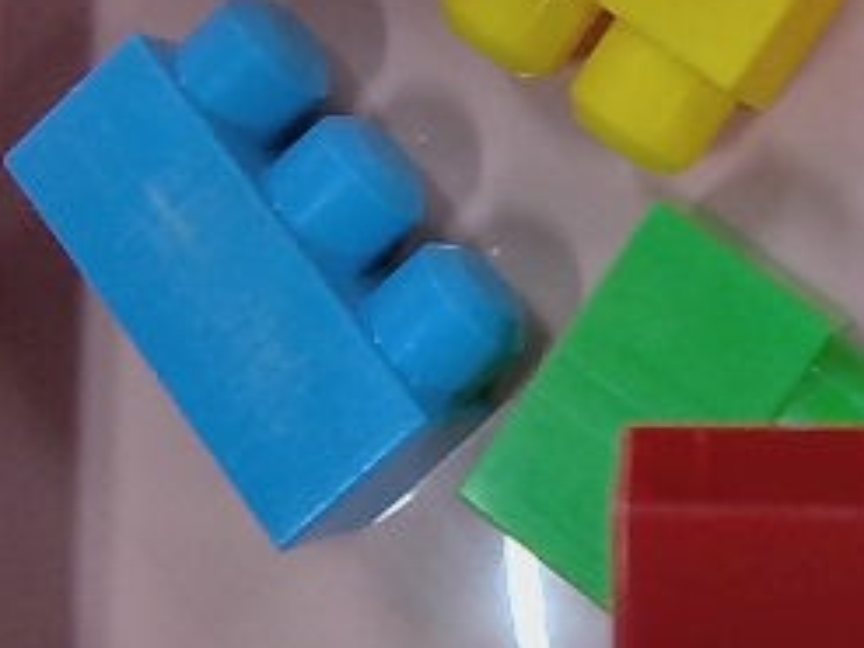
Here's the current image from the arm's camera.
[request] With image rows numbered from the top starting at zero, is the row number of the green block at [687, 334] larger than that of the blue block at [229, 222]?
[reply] yes
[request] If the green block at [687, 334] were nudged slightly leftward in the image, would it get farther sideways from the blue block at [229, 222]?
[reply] no
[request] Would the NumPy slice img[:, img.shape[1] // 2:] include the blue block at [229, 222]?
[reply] no
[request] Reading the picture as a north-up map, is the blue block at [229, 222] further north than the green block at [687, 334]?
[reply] yes
